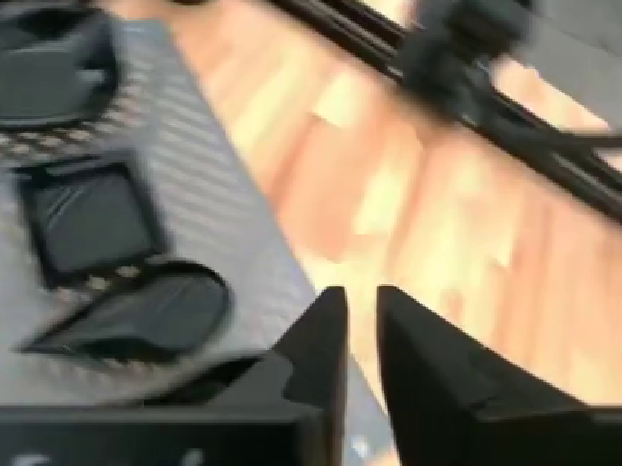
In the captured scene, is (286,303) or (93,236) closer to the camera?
(93,236)

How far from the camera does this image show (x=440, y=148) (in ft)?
1.931

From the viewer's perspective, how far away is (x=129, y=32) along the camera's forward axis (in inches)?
12.81

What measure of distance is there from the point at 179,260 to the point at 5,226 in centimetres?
8.9

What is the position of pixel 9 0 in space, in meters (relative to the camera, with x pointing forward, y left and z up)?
(0.273, 0.167, 0.129)

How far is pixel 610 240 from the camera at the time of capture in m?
0.633

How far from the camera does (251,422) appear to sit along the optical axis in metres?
0.035

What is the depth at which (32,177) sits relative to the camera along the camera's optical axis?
0.249 meters

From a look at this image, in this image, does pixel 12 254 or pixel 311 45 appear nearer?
pixel 12 254

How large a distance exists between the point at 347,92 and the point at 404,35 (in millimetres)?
126

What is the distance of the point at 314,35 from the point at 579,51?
2.461 meters

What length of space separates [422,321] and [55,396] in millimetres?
208

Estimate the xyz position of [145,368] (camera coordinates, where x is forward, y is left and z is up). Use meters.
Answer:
(0.249, 0.082, -0.068)

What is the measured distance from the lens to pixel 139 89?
0.306 meters

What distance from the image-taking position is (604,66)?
2530 mm

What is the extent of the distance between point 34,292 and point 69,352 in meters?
0.049

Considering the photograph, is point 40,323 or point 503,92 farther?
point 503,92

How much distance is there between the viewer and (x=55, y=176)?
0.251 m

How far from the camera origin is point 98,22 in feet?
0.950

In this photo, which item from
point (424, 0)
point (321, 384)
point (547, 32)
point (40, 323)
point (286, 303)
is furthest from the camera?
point (547, 32)

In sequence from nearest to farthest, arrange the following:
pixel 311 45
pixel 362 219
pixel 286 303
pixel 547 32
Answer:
pixel 286 303 → pixel 362 219 → pixel 311 45 → pixel 547 32

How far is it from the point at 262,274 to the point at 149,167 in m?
0.090

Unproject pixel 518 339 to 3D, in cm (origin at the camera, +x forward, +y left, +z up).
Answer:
(51.2, -21.6, -11.1)
